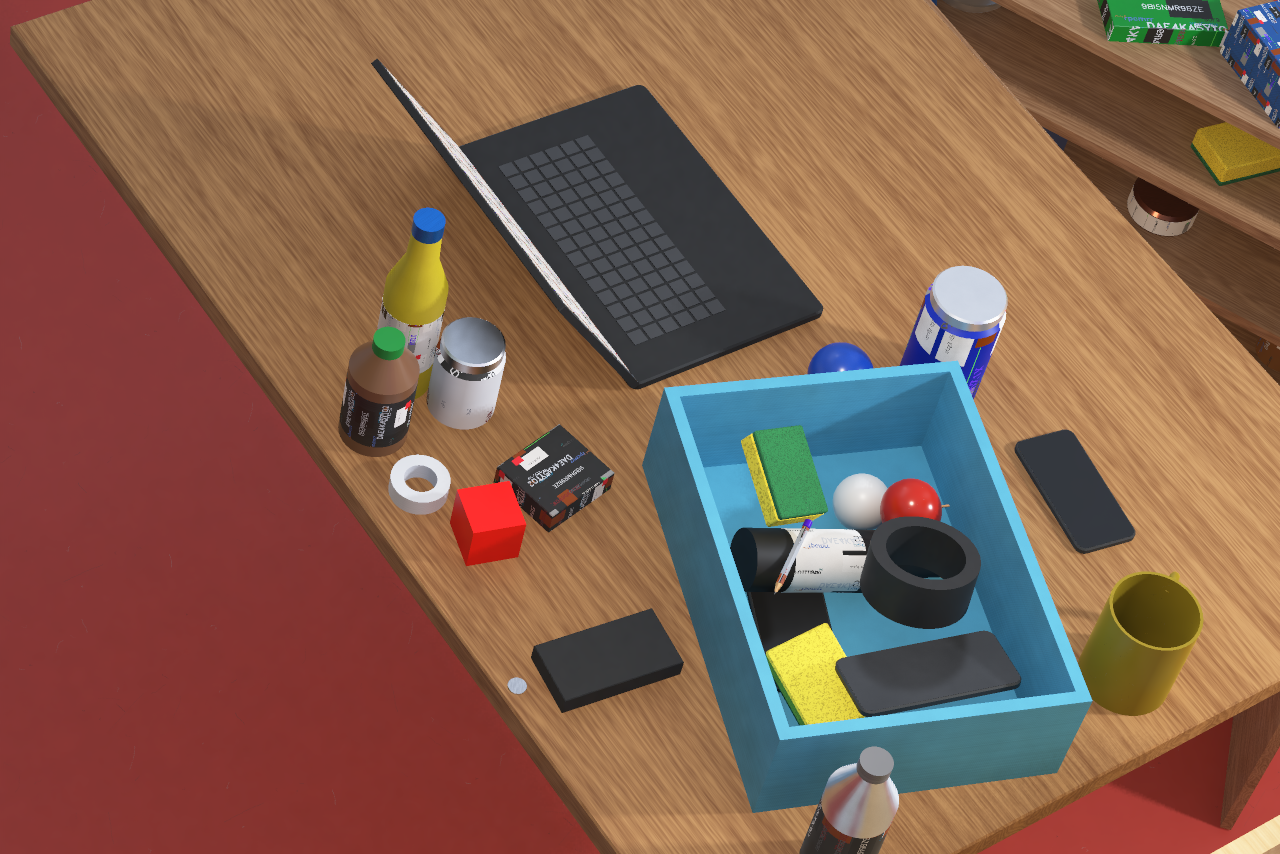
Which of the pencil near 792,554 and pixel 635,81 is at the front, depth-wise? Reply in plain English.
That's the pencil near 792,554.

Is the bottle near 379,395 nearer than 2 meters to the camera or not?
No

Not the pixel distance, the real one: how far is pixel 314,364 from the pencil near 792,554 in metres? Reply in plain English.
That's roughly 0.52 meters.

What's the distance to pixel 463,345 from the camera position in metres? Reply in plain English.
That's 3.19 meters.

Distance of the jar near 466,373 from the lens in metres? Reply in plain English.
3.19 meters or so.

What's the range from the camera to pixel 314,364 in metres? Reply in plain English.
Depth: 3.27 meters.

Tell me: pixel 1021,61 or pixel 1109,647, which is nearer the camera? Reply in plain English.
It looks like pixel 1109,647 is nearer.

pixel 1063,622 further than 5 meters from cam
No

